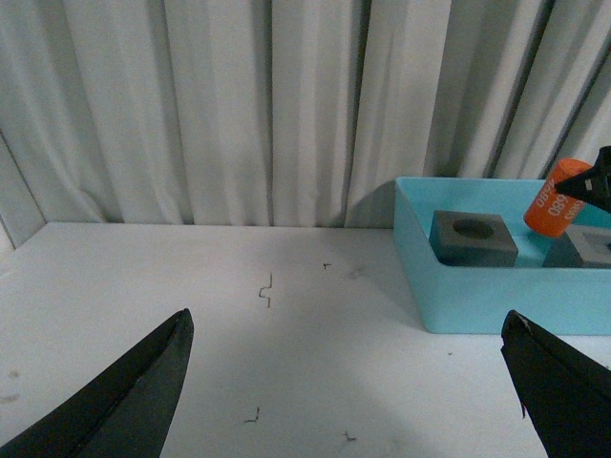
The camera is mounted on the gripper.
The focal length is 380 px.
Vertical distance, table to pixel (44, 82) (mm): 238
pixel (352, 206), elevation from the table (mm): 44
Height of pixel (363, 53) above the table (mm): 277
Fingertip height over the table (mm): 268
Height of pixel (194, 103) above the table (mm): 213
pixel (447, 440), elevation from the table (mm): 0
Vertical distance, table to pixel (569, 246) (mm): 75
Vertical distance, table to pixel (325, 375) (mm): 0
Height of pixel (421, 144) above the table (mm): 154
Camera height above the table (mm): 341
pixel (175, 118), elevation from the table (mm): 188
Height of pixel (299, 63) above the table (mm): 267
